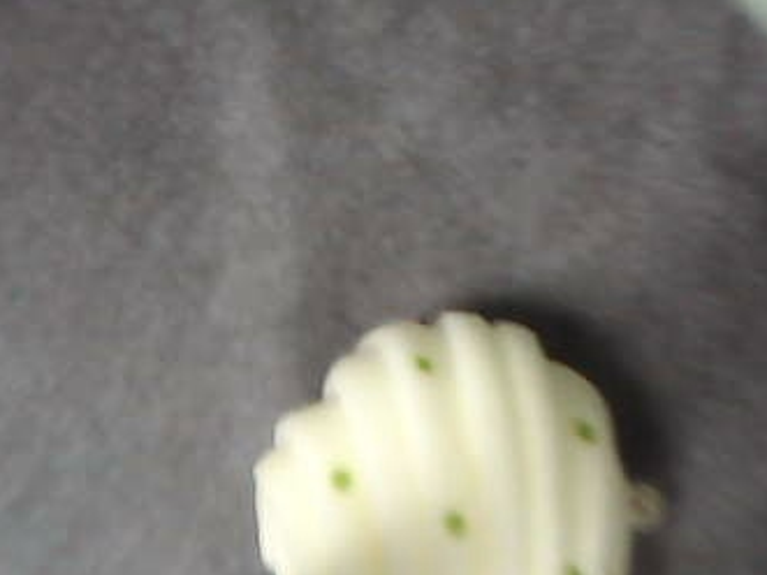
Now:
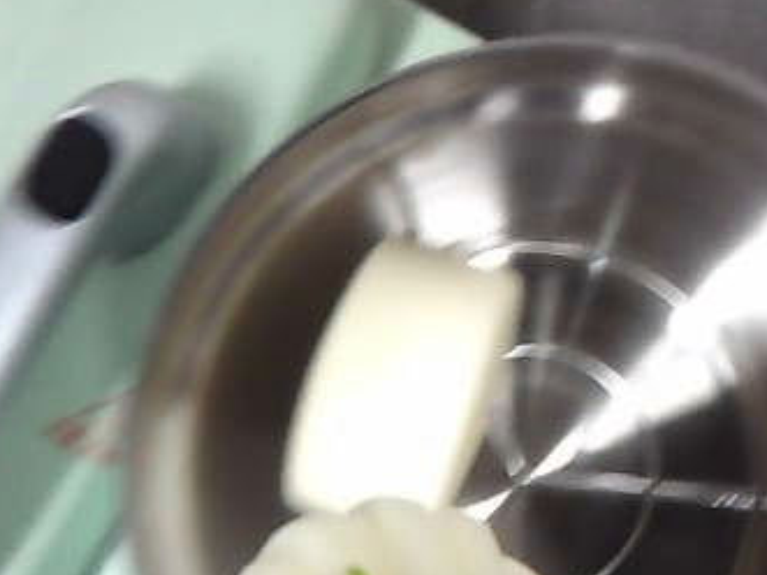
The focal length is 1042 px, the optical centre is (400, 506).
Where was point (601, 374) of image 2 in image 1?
out of view
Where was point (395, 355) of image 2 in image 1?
out of view
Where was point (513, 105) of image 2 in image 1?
out of view
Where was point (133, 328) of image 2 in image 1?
out of view
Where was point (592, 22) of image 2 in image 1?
out of view
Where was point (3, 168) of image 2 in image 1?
out of view
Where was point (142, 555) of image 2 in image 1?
out of view
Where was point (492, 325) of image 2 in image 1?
out of view
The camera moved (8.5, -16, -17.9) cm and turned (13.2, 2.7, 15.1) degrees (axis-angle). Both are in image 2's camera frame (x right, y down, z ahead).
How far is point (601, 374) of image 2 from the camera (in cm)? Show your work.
In image 1: out of view, so can't triangulate
Depth ≈ 23.7 cm
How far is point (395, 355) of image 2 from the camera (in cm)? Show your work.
In image 1: out of view, so can't triangulate
Depth ≈ 20.2 cm
